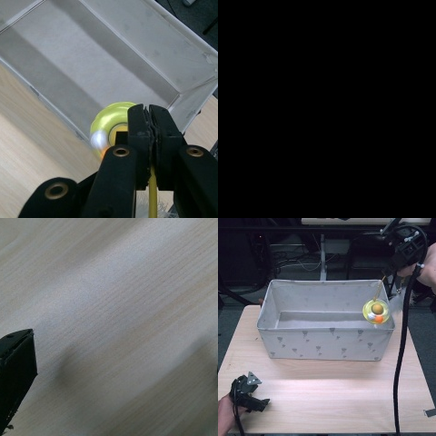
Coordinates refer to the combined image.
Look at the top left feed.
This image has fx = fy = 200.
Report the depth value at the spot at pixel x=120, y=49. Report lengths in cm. 54 centimeters, roughly.
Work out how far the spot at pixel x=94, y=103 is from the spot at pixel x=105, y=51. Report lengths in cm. Around 15 centimeters, point to point.
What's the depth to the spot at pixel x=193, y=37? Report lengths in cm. Looks like 36 centimeters.
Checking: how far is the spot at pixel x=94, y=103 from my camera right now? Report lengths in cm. Estimated at 50 centimeters.
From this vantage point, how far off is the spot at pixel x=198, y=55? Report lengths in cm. Close to 38 centimeters.
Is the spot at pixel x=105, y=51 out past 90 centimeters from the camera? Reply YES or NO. NO
